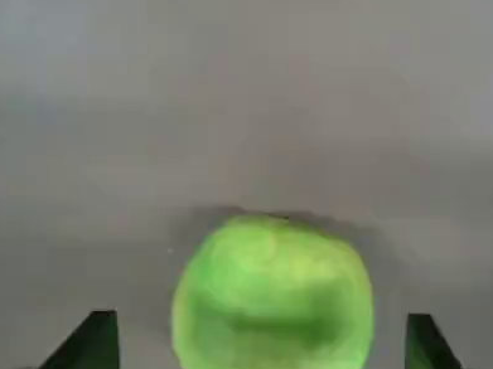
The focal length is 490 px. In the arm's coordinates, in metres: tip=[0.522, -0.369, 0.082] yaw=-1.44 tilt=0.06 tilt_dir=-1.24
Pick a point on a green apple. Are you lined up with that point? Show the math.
Green apple: pixel (272, 311)
Spot straight below the gripper: (265, 294)
Gap right in the picture ≈ 0.002 m
Gap up in the picture ≈ -0.006 m
Picture right, in the arm's axes = (cos(yaw), sin(yaw)) = (cos(-1.44), sin(-1.44)) = (0.130, -0.991)
Picture up, in the arm's axes = (-sin(yaw), cos(yaw)) = (0.991, 0.130)
Move = gap right * picture right + gap up * picture up = 0.002 * (0.130, -0.991) + (-0.006) * (0.991, 0.130) = (-0.006, -0.003) m
Target = tip + move = (0.522, -0.369) + (-0.006, -0.003) = (0.516, -0.372) m
Length of the move = sqrt((-0.006)^2 + (-0.003)^2) = 0.007 m
Lined up (within 0.02 m)? 0.007 < 0.02, so yes
